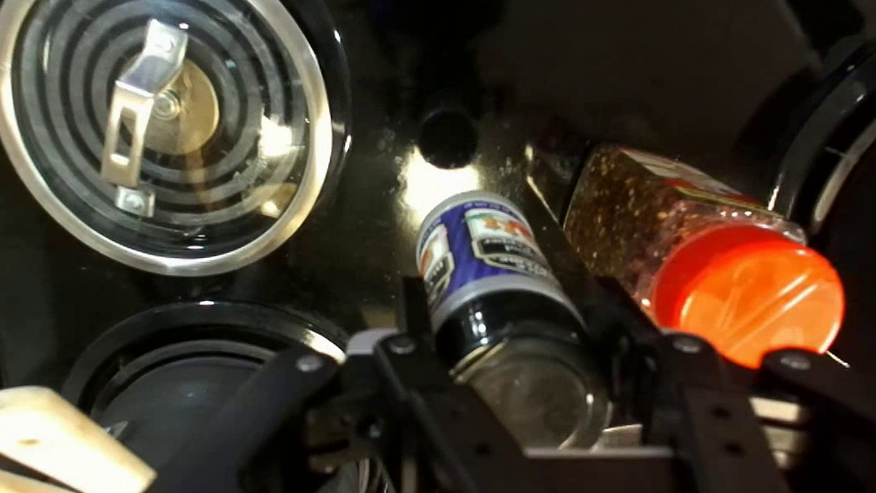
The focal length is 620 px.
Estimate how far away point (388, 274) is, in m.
0.371
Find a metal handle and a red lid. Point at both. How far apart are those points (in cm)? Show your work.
Metal handle: at (151, 73), depth ~ 28.8 cm
Red lid: at (748, 289), depth ~ 19.9 cm
Gap in the image plane ~ 24.9 cm
Depth gap = 28.8 - 19.9 = 8.9 cm
Distance = sqrt(gap in the image plane**2 + depth gap**2) = sqrt(24.9**2 + 8.9**2) = 26.4 cm
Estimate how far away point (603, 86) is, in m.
0.326
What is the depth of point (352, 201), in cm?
35.3
